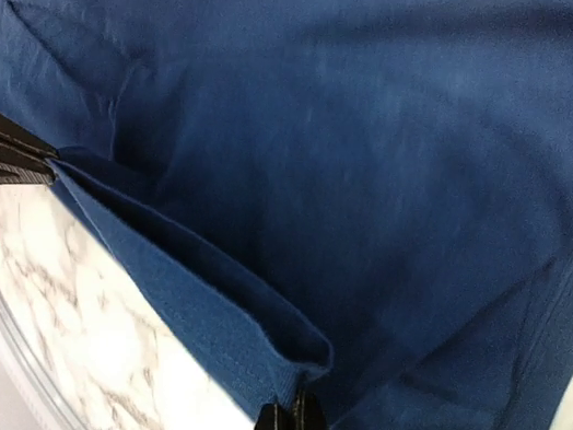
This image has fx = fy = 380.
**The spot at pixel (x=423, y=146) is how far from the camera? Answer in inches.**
4.8 inches

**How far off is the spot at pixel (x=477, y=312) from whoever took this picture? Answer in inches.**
4.6 inches

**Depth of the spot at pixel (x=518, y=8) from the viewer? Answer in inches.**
3.9 inches

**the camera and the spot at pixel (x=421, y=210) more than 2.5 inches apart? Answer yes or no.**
Yes

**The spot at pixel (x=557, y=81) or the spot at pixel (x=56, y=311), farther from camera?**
The spot at pixel (x=56, y=311)

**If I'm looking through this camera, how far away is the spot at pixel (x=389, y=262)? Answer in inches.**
5.2 inches

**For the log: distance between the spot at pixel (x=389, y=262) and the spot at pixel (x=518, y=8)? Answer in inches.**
4.1 inches

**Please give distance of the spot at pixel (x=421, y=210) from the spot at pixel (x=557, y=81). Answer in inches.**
2.6 inches

